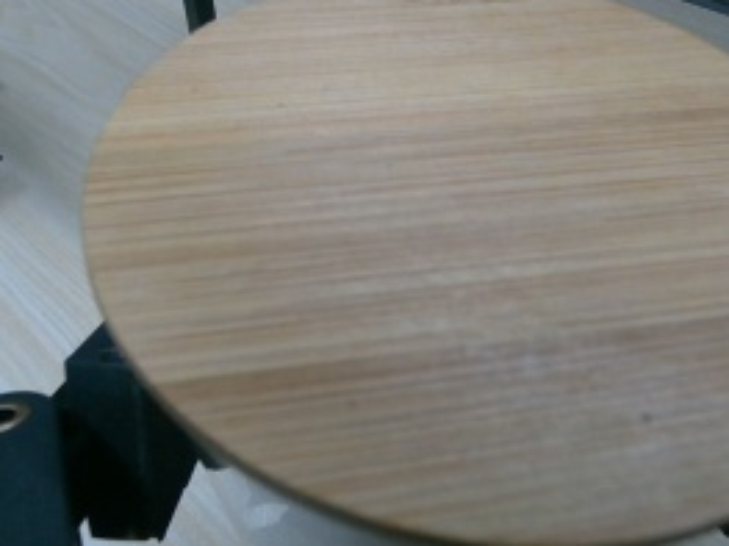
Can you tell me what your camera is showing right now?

A round, flat wooden surface with striped grain fills most of the view, with dark angular parts at the lower left and a pale wood-grain surface beneath.

Tell me the distance between the camera and the wooden lid at (486, 239). [millimetres] A rough figure will do.

66 millimeters.

Which is the far one, point (40, 383) or point (492, 123)?

Point (40, 383).

Depth reading at point (489, 145), in millimetres? A rough figure will do.

75 millimeters.

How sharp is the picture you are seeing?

Soft and somewhat blurry

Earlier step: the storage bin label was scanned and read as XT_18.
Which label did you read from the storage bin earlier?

The storage bin label read XT_18.

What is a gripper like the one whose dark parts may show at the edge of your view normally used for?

Grasping and holding objects

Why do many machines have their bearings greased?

Grease reduces friction and wear between the moving parts.

